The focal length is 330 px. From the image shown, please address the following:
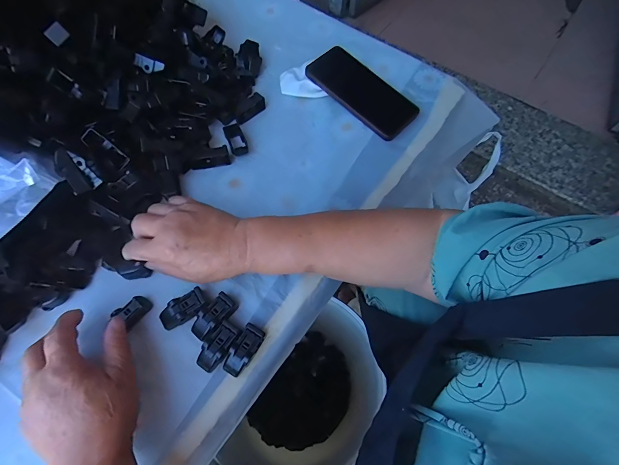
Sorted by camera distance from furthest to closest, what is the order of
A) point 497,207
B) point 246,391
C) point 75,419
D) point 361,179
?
point 361,179, point 246,391, point 497,207, point 75,419

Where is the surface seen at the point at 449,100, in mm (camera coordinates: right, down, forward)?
(210, -197, 490)

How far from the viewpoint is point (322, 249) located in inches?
12.62

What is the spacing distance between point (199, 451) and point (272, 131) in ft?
1.24

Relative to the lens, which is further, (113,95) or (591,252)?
(113,95)

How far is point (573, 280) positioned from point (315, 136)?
339 millimetres

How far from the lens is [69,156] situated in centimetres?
34.1

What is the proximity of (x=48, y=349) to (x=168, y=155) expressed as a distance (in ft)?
0.76

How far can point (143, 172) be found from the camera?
394mm

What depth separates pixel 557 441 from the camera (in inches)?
7.37

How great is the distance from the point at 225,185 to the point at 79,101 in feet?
0.59

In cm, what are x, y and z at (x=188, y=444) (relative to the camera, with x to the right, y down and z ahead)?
(-11.0, 19.2, 29.8)

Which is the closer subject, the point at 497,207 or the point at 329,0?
the point at 497,207

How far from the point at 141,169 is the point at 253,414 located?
1.880 feet

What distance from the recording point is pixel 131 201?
0.38 meters

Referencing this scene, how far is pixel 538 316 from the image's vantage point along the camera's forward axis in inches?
8.27

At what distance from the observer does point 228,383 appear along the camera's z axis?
319mm

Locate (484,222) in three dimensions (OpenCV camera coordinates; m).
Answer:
(0.151, -0.008, 0.284)

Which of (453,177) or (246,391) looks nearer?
(246,391)

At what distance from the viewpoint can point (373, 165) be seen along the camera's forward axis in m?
0.44

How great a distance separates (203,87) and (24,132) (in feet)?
0.64

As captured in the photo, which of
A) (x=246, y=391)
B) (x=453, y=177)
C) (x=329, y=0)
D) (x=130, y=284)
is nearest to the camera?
(x=246, y=391)

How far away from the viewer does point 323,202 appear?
0.41 meters
